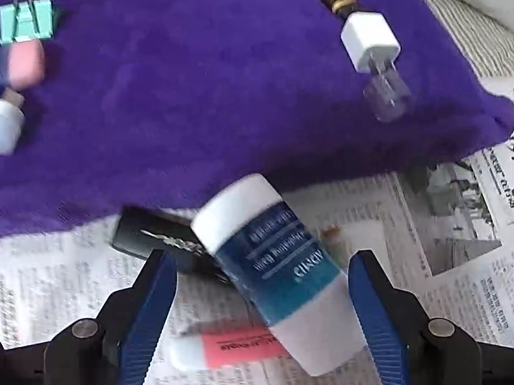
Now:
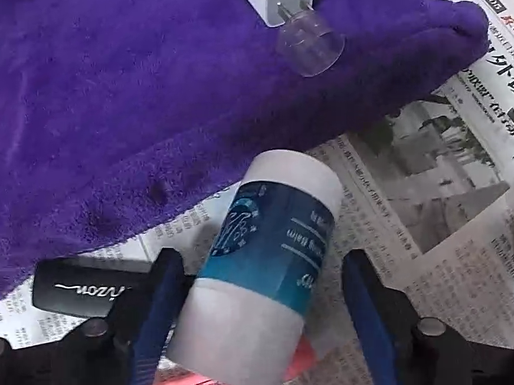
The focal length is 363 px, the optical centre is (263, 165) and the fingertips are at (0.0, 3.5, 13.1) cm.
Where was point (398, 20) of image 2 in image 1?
[455, 98]
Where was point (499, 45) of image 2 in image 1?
out of view
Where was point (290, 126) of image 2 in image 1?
[359, 155]
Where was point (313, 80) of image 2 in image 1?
[383, 125]
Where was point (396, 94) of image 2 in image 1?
[441, 154]
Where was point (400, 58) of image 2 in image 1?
[451, 128]
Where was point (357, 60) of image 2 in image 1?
[418, 119]
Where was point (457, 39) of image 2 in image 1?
[495, 126]
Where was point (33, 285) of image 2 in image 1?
[116, 224]
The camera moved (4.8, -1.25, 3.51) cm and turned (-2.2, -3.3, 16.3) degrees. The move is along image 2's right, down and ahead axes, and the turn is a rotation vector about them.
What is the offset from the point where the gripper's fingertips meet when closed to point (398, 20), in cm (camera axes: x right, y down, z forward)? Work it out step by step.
Match in image 1: (455, 98)
Lens distortion: too large to triangulate
Depth ≈ 15.6 cm
Right of the camera ≈ 6.5 cm
Down from the camera ≈ -7.0 cm
From the fingertips = (right, down, depth) − fingertips = (6.5, -7.0, 15.6) − (0.0, 3.5, 13.1) = (6.5, -10.5, 2.5) cm
Between the fingers? no
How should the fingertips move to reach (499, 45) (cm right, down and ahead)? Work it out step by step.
Match in image 1: out of view, so can't triangulate
Depth ≈ 17.8 cm
Right of the camera ≈ 14.4 cm
Down from the camera ≈ -7.3 cm
From the fingertips = (right, down, depth) − fingertips = (14.4, -7.3, 17.8) − (0.0, 3.5, 13.1) = (14.4, -10.8, 4.7) cm
Between the fingers? no
